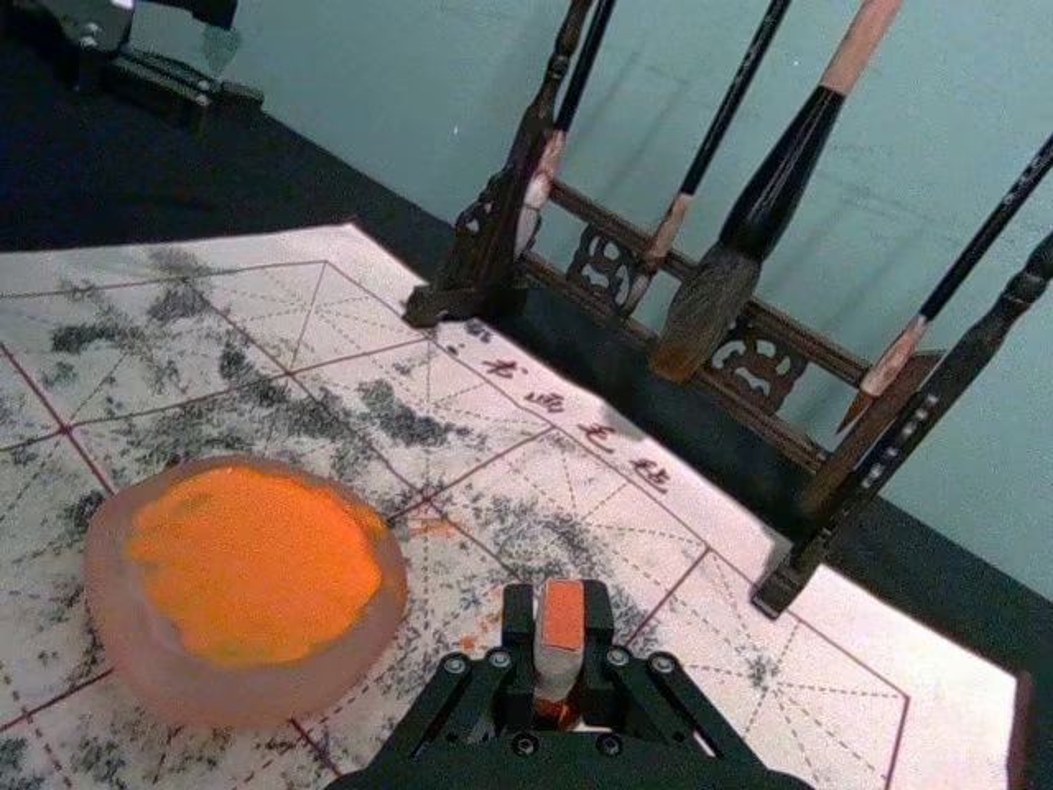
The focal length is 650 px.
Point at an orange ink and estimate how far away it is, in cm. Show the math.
Position in the image: (257, 560)
Endpoints: (166, 616), (350, 503)
Apparent span = sqrt((350 - 166)^2 + (616 - 503)^2) = 216 px
True span: about 6.9 cm
Depth = focal length * true span / apparent span = 650 * 6.9 / 216 = 20.8 cm
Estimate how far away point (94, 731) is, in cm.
16.8
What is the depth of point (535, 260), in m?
0.388
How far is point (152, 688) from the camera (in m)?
0.169
